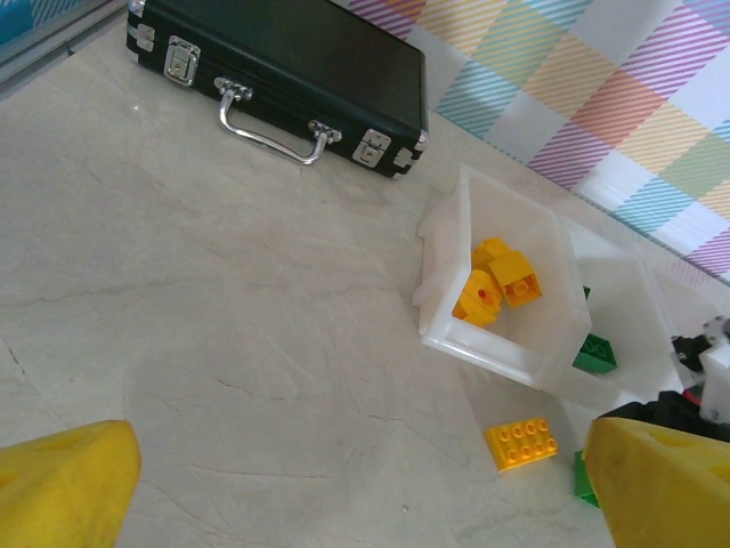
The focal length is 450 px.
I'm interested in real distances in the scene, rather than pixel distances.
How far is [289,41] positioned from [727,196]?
70.6 centimetres

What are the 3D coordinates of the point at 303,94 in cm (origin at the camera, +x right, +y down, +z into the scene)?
(-5.2, -17.3, 42.5)

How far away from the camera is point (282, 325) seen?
336mm

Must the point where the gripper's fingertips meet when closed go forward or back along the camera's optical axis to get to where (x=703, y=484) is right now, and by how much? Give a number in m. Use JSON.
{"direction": "back", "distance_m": 0.029}

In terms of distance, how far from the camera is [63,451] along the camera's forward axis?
7.6 centimetres

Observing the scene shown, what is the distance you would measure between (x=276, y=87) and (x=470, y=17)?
1.021 feet

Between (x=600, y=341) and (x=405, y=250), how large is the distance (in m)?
0.23

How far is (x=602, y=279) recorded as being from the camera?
0.50 m

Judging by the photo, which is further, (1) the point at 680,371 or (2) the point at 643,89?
(2) the point at 643,89

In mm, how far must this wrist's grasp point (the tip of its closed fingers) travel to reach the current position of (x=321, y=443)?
221

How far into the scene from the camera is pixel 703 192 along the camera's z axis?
698mm

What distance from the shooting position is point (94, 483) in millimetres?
79

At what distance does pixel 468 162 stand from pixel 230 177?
1.121 ft

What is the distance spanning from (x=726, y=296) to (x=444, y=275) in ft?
2.23

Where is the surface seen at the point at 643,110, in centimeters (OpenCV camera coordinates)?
(40.2, -23.3, 62.3)

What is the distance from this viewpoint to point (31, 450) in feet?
0.25

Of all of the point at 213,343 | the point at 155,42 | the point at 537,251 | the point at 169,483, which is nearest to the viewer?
the point at 169,483

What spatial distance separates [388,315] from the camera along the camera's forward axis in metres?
0.39

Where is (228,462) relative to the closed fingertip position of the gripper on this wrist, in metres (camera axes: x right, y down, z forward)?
(-0.078, 0.077, 0.173)

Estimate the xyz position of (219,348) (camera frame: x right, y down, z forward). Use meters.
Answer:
(-0.094, 0.050, 0.304)

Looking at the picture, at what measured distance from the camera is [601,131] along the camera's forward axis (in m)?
0.65

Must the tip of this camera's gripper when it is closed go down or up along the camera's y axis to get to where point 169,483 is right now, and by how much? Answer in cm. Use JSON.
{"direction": "down", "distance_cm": 8.0}

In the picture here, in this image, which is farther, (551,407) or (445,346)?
(551,407)

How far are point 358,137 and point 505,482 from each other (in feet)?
1.11

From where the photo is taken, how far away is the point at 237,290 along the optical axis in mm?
335

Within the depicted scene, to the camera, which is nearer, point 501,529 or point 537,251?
point 501,529

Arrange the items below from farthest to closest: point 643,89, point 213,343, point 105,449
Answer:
point 643,89
point 213,343
point 105,449
